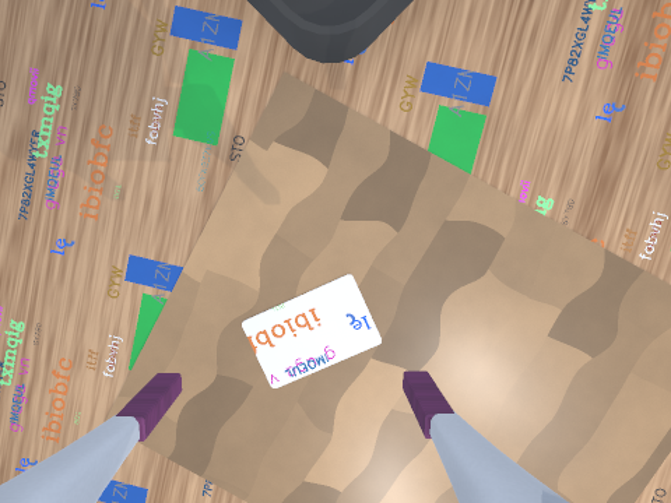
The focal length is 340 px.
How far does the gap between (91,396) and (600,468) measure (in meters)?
0.37

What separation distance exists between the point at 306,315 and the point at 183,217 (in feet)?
0.36

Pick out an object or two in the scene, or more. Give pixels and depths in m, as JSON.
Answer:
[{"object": "card", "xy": [312, 331], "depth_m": 0.238}]

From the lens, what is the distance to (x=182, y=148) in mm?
230

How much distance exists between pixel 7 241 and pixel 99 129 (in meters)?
0.11

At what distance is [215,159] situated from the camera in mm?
230

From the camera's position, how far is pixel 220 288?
0.24 meters

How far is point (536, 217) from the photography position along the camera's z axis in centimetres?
23.2

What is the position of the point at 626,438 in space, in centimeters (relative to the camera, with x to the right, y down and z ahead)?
(20.1, 12.9, 24.5)

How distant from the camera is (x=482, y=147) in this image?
0.23 metres

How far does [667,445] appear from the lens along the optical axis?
24.5cm

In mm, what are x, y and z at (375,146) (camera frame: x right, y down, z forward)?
(26, -70, 228)

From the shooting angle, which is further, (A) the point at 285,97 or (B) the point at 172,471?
(B) the point at 172,471

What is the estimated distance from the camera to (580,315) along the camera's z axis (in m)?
0.24

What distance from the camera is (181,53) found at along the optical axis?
22.5 centimetres

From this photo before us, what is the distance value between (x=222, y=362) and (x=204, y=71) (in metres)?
0.20
